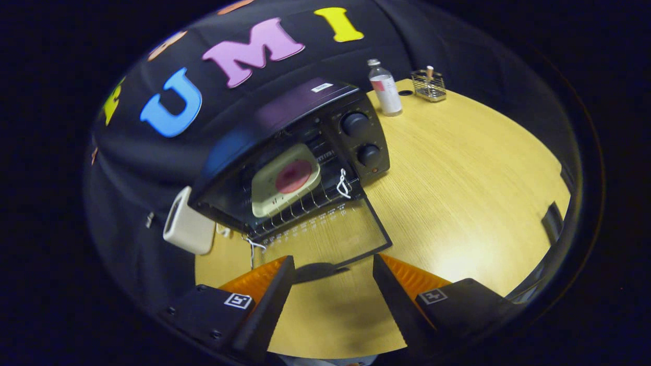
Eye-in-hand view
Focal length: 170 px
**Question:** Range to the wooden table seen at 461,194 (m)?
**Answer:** Depth: 0.221 metres.

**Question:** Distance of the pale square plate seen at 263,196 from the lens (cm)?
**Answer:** 31.9 centimetres or so.

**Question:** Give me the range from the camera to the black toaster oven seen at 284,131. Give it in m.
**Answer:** Roughly 0.192 metres from the viewpoint.

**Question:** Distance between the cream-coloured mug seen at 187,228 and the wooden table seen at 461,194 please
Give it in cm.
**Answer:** Close to 68.7 centimetres.

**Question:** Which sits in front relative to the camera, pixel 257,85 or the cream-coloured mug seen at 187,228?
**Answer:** Looks like the cream-coloured mug seen at 187,228.

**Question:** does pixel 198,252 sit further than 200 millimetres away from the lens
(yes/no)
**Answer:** Yes.

